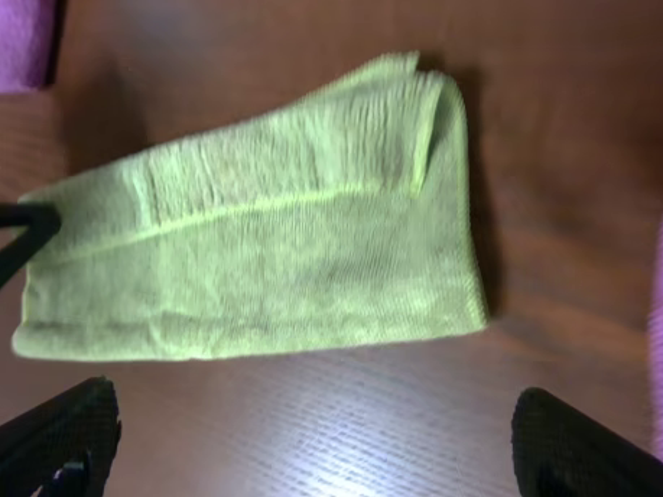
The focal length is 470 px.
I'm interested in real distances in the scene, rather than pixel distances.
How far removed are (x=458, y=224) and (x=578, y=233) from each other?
0.145 ft

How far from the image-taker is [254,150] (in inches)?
9.36

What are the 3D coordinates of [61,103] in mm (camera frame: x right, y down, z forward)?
(-196, -105, 330)

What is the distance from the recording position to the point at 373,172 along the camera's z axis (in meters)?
0.21

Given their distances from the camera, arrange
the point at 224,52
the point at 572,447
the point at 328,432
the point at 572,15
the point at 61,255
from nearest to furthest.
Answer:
the point at 572,447, the point at 572,15, the point at 328,432, the point at 224,52, the point at 61,255

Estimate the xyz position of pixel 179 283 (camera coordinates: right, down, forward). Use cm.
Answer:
(-8.6, 2.0, 26.3)

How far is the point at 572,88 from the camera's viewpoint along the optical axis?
0.19 meters

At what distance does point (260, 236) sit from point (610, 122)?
0.16 meters

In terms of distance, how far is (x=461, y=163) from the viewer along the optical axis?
0.634ft

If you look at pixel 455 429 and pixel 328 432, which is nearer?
pixel 455 429

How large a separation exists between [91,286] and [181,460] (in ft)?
0.41

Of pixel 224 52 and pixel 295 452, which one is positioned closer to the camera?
pixel 295 452

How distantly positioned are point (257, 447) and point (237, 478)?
0.073 ft

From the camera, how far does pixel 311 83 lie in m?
0.24

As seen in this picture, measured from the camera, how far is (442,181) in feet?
0.64

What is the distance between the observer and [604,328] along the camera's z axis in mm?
177

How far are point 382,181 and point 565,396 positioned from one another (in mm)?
113

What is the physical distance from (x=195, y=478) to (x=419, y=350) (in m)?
0.15

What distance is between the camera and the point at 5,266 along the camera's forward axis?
0.25 m

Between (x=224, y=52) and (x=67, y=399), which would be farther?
(x=224, y=52)

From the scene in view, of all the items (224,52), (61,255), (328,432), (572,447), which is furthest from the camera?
(61,255)

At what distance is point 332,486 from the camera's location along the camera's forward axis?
218 mm

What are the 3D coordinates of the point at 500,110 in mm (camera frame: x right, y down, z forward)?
(70, -58, 198)
